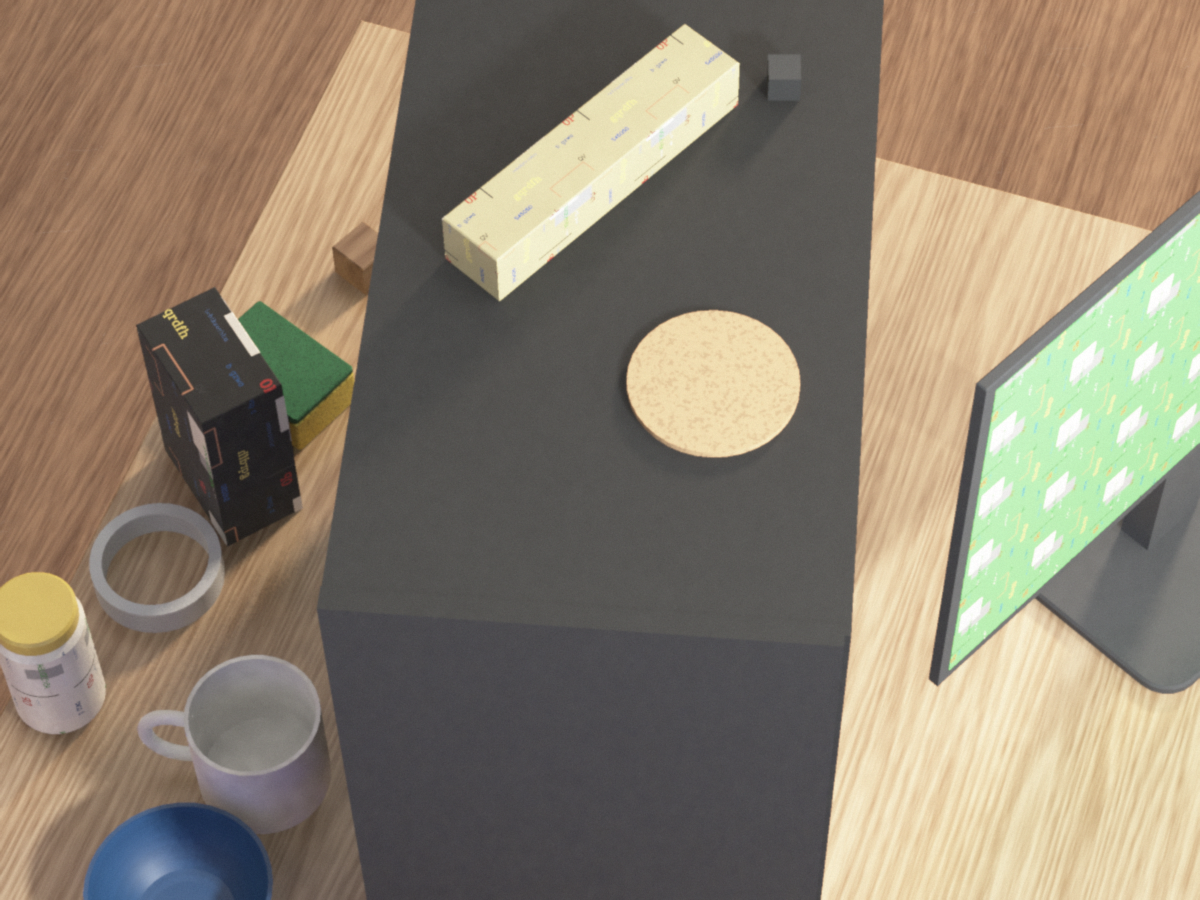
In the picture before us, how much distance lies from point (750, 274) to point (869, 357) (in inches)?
24.12

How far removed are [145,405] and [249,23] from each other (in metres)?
0.546

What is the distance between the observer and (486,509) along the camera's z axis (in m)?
1.626

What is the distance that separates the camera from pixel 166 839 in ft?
6.802

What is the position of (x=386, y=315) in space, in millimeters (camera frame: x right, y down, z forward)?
(-117, -74, 1695)

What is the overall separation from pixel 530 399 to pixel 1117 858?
2.110ft

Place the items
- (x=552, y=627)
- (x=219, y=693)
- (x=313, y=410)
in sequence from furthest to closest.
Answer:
(x=313, y=410), (x=219, y=693), (x=552, y=627)

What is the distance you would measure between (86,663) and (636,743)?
0.547m

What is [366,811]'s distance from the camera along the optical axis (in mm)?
1785

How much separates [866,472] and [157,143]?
150.3 centimetres

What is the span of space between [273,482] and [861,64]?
608mm

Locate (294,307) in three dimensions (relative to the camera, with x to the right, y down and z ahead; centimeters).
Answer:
(-23.1, -10.8, 234.0)

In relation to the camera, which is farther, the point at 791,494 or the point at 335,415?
the point at 335,415

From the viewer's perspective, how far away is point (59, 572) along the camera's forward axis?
10.564ft

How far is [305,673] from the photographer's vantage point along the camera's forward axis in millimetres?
2166

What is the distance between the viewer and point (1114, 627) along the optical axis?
2.168m

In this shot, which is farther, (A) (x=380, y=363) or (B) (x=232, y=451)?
(B) (x=232, y=451)

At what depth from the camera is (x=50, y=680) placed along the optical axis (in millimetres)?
2074

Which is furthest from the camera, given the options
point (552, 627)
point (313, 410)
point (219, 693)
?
point (313, 410)

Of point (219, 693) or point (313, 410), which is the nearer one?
point (219, 693)

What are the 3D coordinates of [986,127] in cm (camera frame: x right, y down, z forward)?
(44.1, -36.8, 353.2)

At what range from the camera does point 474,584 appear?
1601 millimetres

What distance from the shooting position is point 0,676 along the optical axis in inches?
124.13
